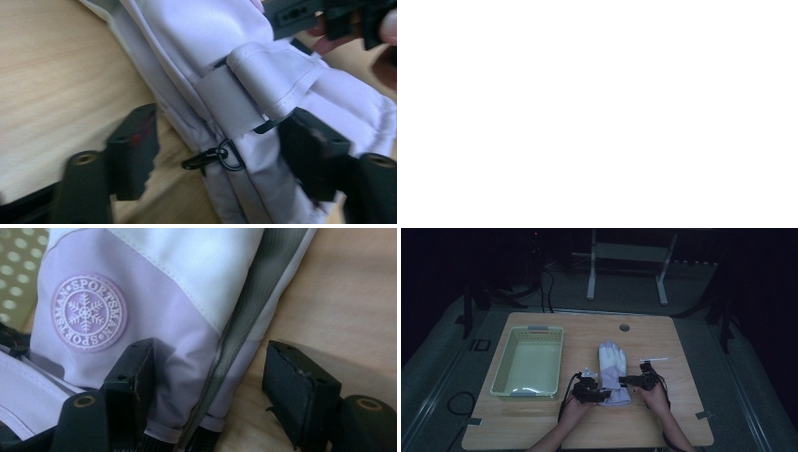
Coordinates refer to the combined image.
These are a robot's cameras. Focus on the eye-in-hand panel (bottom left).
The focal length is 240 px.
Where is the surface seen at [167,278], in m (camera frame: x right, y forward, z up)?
(-0.012, 0.095, 0.024)

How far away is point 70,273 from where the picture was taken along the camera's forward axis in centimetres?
9.2

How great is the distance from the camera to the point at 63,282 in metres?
0.093

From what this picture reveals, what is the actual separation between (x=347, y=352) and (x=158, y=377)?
7.6 centimetres

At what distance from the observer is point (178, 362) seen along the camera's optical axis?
92 mm

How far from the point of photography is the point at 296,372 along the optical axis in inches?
2.92

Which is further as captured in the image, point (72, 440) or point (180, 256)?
point (180, 256)

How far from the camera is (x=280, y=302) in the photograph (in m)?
0.121

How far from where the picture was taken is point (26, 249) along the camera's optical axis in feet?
0.769

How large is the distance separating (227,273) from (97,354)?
59 mm

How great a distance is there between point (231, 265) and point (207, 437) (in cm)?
6.6

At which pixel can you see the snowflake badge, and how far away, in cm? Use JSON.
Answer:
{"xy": [88, 312], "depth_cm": 9.3}

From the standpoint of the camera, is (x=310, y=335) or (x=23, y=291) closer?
(x=310, y=335)

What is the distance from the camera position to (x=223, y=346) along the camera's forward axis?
0.311 ft

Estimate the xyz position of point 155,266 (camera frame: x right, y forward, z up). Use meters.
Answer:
(-0.017, 0.095, 0.029)

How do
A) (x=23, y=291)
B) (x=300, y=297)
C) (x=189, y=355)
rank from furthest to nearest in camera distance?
(x=23, y=291) > (x=300, y=297) > (x=189, y=355)

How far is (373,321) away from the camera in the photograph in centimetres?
10.0

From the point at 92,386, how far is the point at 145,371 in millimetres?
29
